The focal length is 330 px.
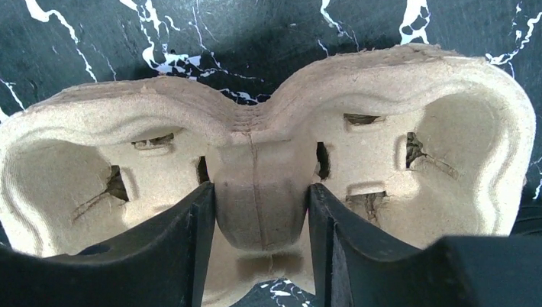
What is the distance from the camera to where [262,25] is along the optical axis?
6.86 inches

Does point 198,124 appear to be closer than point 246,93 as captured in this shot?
Yes

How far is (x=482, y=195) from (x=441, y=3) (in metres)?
0.103

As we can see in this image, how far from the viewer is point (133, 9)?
0.170m

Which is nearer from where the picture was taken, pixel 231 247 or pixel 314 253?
pixel 314 253

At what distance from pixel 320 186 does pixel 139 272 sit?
0.086 metres

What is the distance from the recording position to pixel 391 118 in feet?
0.508

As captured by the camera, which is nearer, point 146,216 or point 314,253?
point 314,253

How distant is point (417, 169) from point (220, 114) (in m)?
0.105

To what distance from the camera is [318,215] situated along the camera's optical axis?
114 mm

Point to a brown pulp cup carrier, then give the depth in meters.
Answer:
(259, 136), 0.121 meters

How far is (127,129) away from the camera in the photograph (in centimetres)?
12.1

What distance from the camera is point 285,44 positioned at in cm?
17.9

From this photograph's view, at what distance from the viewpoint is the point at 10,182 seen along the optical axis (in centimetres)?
13.1

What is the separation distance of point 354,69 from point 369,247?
6.6 cm

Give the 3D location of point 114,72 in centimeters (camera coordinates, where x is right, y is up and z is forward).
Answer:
(-8.7, 4.5, 18.6)

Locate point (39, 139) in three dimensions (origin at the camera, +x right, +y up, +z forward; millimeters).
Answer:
(-86, 5, 124)

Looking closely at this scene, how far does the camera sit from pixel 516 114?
4.51 inches
